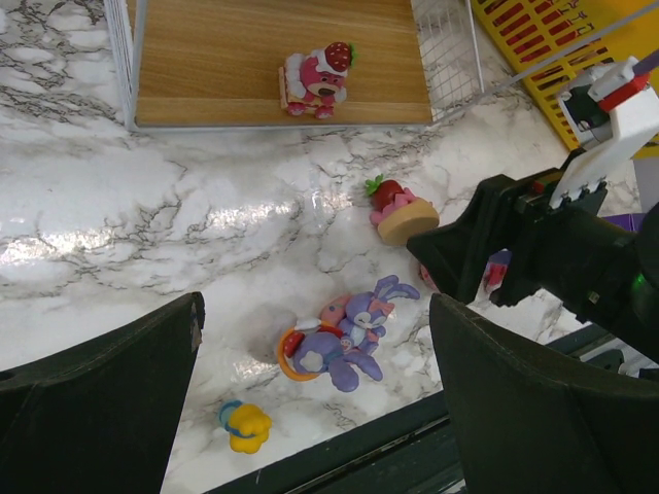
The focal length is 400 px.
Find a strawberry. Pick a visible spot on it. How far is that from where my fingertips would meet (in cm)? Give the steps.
Where the fingertips would meet: pixel (314, 302), depth ≈ 14.9 cm
Strawberry: pixel (381, 190), depth ≈ 38.2 cm
Forward = object depth − fingertip depth = 38.2 − 14.9 = 23.3 cm
Right of the fingertips ≈ 5.3 cm
Down from the fingertips ≈ -7.6 cm
Straight-line distance = √(forward² + right² + down²) = √(23.3² + 5.3² + (-7.6)²) = 25.1 cm
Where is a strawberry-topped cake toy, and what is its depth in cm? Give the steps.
Position in the image: (312, 79)
Edge pixels: (280, 80), (344, 80)
Size in pixels = 344 − 280 = 64 px
True size ≈ 5.4 cm
Depth = focal length × true size ÷ size in pixels = 400 × 5.4 ÷ 64 = 33.8 cm
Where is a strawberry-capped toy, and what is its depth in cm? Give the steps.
Position in the image: (404, 215)
Edge pixels: (371, 220), (415, 195)
Size in pixels = √((415 − 371)² + (220 − 195)²) = 51 px
True size ≈ 4.8 cm
Depth = focal length × true size ÷ size in pixels = 400 × 4.8 ÷ 51 = 37.6 cm
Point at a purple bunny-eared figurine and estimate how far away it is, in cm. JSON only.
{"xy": [369, 309], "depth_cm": 33.4}
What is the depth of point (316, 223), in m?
0.369
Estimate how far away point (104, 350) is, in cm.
9.2
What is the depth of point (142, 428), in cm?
10.3
